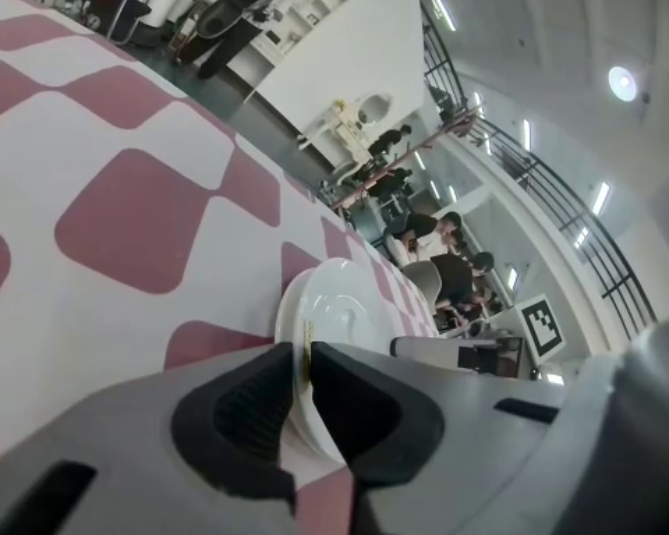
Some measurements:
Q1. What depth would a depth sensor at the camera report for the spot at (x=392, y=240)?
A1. Looking through the camera, the spot at (x=392, y=240) is about 7.6 feet away.

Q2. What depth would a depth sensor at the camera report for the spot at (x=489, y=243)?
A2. Looking through the camera, the spot at (x=489, y=243) is about 16.2 feet away.

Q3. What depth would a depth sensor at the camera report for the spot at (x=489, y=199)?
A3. Looking through the camera, the spot at (x=489, y=199) is about 12.7 feet away.

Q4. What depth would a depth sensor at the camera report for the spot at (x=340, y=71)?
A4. Looking through the camera, the spot at (x=340, y=71) is about 7.4 feet away.

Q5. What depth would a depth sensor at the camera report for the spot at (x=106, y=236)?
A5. Looking through the camera, the spot at (x=106, y=236) is about 0.2 feet away.

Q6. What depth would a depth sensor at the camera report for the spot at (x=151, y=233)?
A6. Looking through the camera, the spot at (x=151, y=233) is about 0.3 feet away.

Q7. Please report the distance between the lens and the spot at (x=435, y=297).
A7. The depth at the spot at (x=435, y=297) is 5.1 feet.

